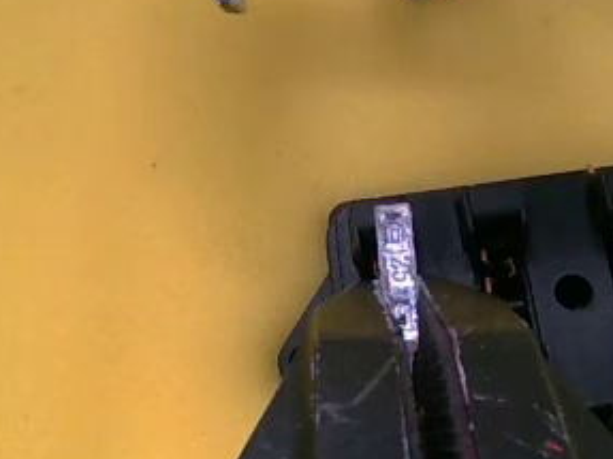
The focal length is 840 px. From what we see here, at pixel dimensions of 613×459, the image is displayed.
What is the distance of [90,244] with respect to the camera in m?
0.132

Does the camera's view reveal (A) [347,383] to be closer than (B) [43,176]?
Yes

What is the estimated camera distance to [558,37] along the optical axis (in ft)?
0.507

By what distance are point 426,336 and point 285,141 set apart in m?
0.061

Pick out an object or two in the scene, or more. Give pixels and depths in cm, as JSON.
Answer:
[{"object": "grey fuse", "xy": [391, 255], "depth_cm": 10.6}]

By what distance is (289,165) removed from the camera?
139mm

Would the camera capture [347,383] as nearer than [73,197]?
Yes

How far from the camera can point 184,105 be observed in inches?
5.63

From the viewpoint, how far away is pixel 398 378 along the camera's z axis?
73 millimetres

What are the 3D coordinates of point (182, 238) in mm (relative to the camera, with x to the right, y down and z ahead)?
(-20, 1, 133)

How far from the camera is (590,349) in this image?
11.4cm

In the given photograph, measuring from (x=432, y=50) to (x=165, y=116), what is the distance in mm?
50

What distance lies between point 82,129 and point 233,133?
1.00 inches

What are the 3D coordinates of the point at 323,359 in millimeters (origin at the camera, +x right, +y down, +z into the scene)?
(2, 12, 75)

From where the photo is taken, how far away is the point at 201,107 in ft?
0.469

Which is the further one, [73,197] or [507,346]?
[73,197]

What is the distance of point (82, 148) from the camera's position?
0.455 feet
